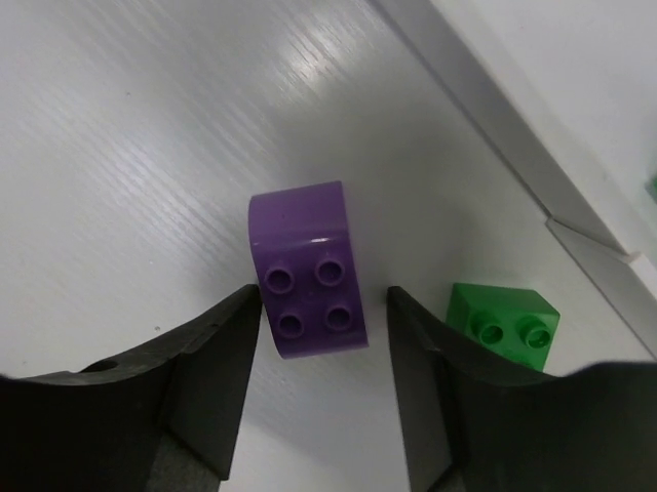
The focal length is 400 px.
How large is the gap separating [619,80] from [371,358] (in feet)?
0.411

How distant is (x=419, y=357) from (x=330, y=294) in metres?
0.043

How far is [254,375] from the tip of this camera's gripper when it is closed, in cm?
4.5

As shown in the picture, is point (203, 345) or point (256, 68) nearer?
point (203, 345)

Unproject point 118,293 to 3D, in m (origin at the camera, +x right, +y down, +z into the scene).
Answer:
(-0.082, 0.019, 0.149)

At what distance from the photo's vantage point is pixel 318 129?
0.427ft

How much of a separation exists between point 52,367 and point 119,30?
13.0 centimetres

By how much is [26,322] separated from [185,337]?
10.4 cm

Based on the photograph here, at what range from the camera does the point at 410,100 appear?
0.417ft

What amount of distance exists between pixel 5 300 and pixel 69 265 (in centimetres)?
3.1

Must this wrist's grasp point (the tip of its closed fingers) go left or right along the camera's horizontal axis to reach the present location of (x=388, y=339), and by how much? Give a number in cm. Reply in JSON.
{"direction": "right", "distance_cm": 2.5}

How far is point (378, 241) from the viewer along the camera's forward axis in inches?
5.61

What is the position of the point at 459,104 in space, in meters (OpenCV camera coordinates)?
(0.038, -0.044, 0.127)

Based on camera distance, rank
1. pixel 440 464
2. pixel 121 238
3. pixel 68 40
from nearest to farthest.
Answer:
pixel 440 464, pixel 68 40, pixel 121 238

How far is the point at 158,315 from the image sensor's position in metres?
0.152

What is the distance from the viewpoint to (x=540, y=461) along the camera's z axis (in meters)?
0.045

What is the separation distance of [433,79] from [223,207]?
80mm

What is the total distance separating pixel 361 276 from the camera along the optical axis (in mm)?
147

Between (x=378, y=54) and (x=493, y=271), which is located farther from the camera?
(x=493, y=271)

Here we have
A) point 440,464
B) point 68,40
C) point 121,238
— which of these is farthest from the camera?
point 121,238

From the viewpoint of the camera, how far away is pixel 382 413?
16.7 centimetres

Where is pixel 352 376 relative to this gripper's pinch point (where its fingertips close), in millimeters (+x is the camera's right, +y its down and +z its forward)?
(12, 34, 12)

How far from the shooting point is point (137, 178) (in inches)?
5.33

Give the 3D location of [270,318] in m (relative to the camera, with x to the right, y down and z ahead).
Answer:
(-0.022, 0.024, 0.130)

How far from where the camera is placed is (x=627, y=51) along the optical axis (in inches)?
4.69

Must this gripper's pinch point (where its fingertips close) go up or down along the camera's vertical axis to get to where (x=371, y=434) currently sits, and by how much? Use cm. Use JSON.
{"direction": "down", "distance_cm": 6.2}

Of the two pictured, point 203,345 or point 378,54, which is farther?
point 378,54
